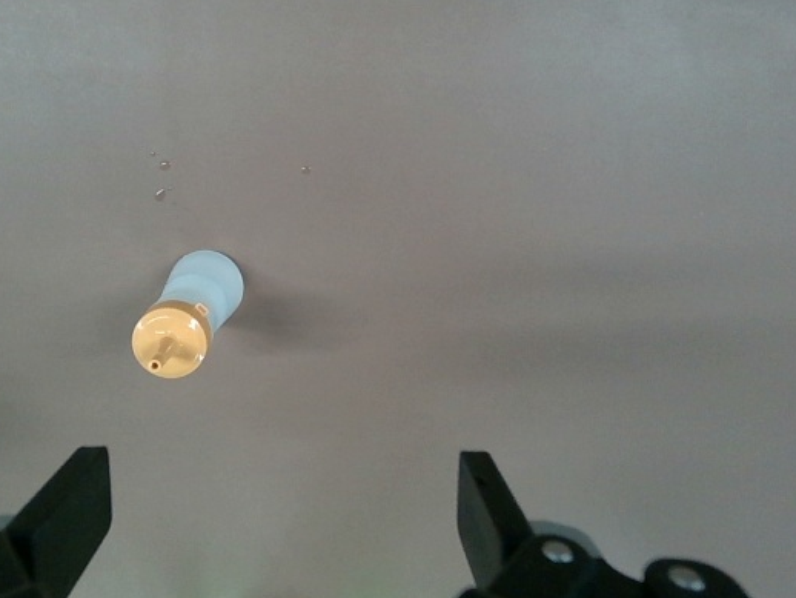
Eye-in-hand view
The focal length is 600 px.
**Question:** Tell me whether the jaws would still fall short of the bottle once pushed 46cm along their axis. Reply YES or NO.
**Answer:** NO

**Question:** Lateral offset, tool tip to the bottle (centimeters)?
**Answer:** left: 9cm

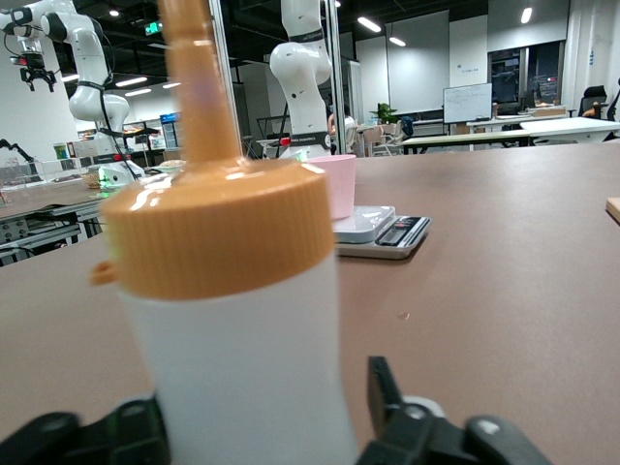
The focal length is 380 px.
**Question:** Tell me whether the jaws would still fall short of the pink cup once pushed 47cm along their axis. Reply YES or NO.
**Answer:** NO

**Question:** Lateral offset, tool tip to the bottle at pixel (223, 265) (centimeters)?
**Answer:** left: 1cm

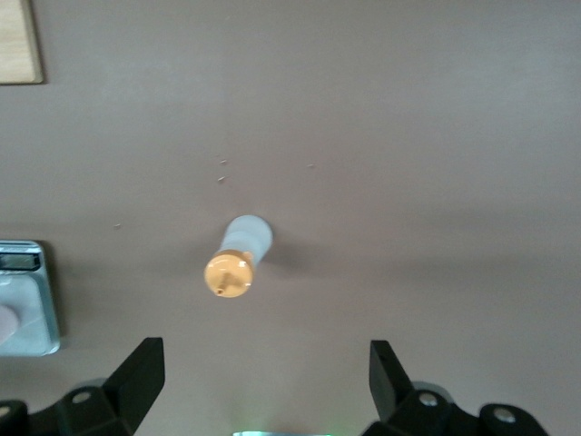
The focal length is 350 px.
**Question:** Tell me whether the jaws would still fall short of the bottle once pushed 30cm along their axis. Reply YES or NO.
**Answer:** NO

**Question:** Lateral offset, tool tip to the bottle (centimeters)?
**Answer:** left: 6cm

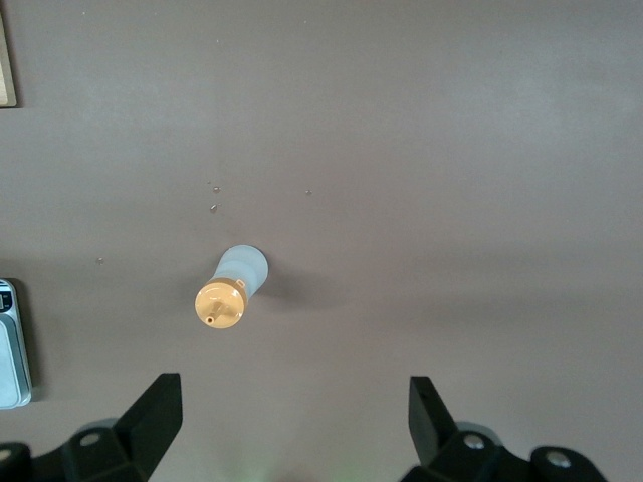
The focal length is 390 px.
**Question:** Tell me whether the jaws would still fall short of the bottle once pushed 10cm along their axis. Reply YES or NO.
**Answer:** YES

**Question:** Lateral offset, tool tip to the bottle (centimeters)?
**Answer:** left: 9cm

